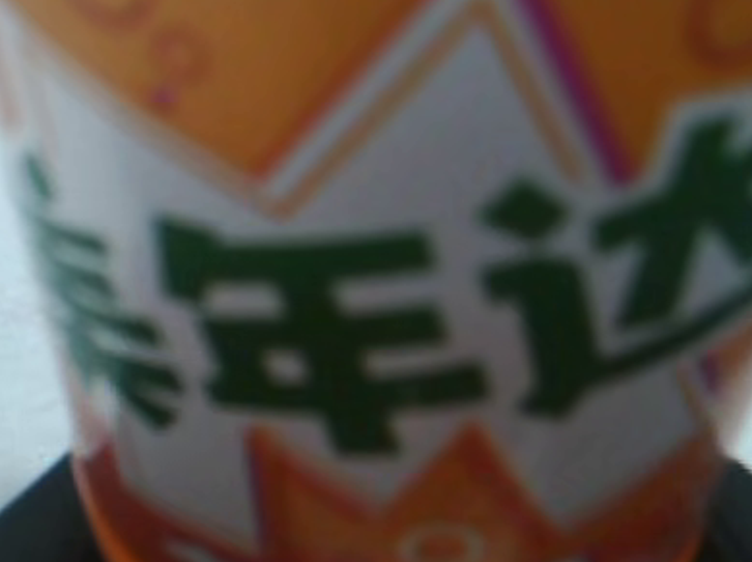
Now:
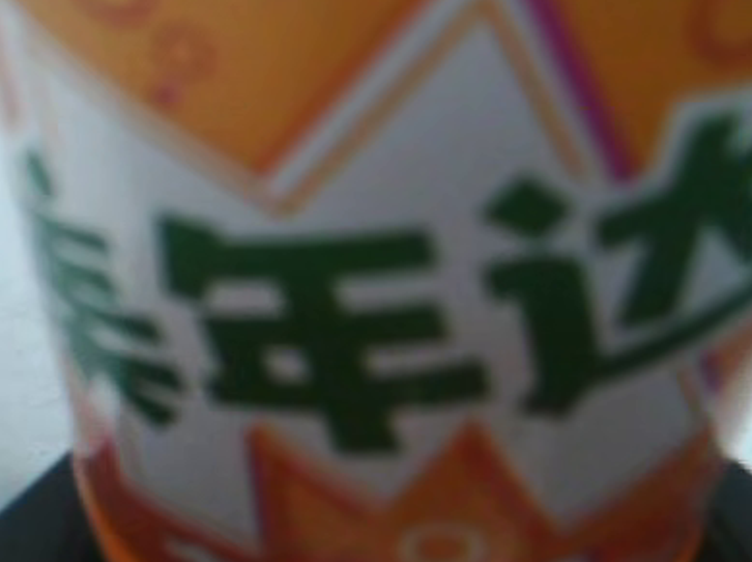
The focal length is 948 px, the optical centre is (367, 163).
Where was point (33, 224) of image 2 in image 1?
[32, 227]
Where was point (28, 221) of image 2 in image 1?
[26, 223]
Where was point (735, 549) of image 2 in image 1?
on the gripper
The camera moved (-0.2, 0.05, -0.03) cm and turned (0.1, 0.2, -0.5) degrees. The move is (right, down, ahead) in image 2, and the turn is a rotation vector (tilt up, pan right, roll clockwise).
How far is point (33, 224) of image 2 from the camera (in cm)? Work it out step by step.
Match in image 1: (32, 227)
Lens distortion: small
Corrected for the turn = (32, 227) rotated by (-0.1, -0.2, 0.5) degrees = (28, 226)
Shift in x = 28 − 33 = -5 px, too small to triangulate
Depth ≈ 26.0 cm
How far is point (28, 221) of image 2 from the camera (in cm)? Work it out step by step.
Match in image 1: (26, 223)
Lens distortion: small
Corrected for the turn = (26, 223) rotated by (-0.1, -0.2, 0.5) degrees = (22, 222)
Shift in x = 22 − 28 = -6 px, too small to triangulate
Depth ≈ 26.2 cm
